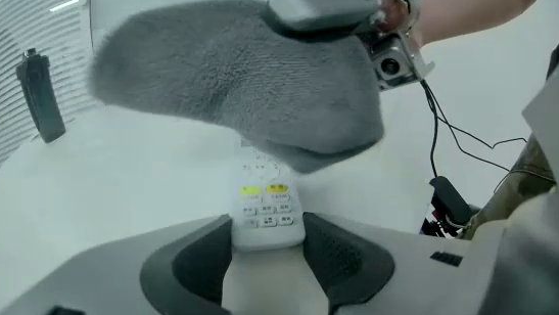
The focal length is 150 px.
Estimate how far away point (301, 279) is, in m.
0.081
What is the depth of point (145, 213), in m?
0.103
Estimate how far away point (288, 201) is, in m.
0.076
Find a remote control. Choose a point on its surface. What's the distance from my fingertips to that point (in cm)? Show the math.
Where the fingertips would meet: pixel (278, 215), depth ~ 11.0 cm
Remote control: pixel (266, 203), depth ~ 7.5 cm
Forward = object depth - fingertip depth = 7.5 - 11.0 = -3.5 cm
Right of the fingertips ~ -0.9 cm
Down from the fingertips ~ -2.4 cm
Distance = sqrt(forward**2 + right**2 + down**2) = sqrt((-3.5)**2 + (-0.9)**2 + (-2.4)**2) = 4.3 cm
